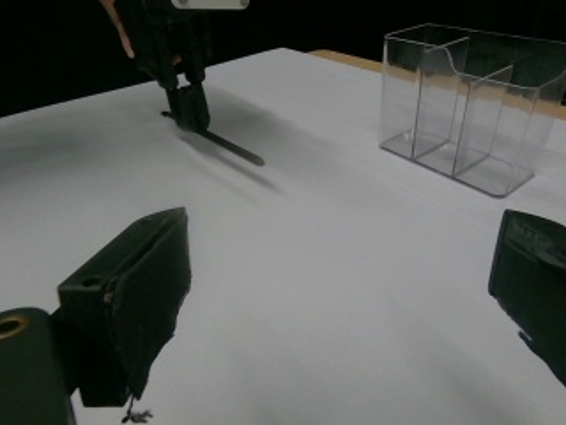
**Question:** Hey, which is nearer the camera, the spot at 9,234 or the spot at 370,335?
1: the spot at 9,234
2: the spot at 370,335
**Answer:** 2

**Question:** Between the spot at 501,356 and the spot at 381,303, what's the distance?
1: 3.1 cm
2: 6.4 cm
**Answer:** 2

**Question:** Of the spot at 473,401 and the spot at 200,323, which one is farther from the camera?
1: the spot at 200,323
2: the spot at 473,401
**Answer:** 1

**Question:** i need the depth for the spot at 501,356
1: 18.2 cm
2: 39.2 cm
**Answer:** 1

**Question:** How far is the spot at 473,401 away from the spot at 370,335?
1: 5.5 cm
2: 11.5 cm
**Answer:** 1

**Question:** How much distance separates the camera from the spot at 381,303?
1: 21.6 cm
2: 32.5 cm
3: 49.0 cm
4: 73.9 cm
**Answer:** 1

**Question:** Measure the straight-line distance from the spot at 283,241 to the spot at 9,234.
1: 21.3 cm
2: 88.0 cm
3: 10.5 cm
4: 43.3 cm
**Answer:** 1

**Question:** How far does the camera sit from the spot at 283,241?
1: 26.8 cm
2: 52.6 cm
**Answer:** 1

